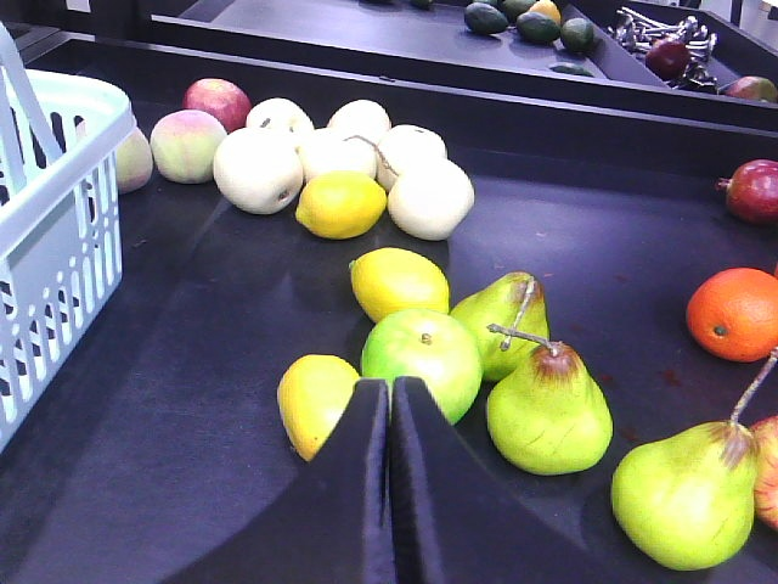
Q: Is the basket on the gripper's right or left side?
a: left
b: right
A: a: left
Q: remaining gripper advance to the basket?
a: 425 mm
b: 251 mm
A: b: 251 mm
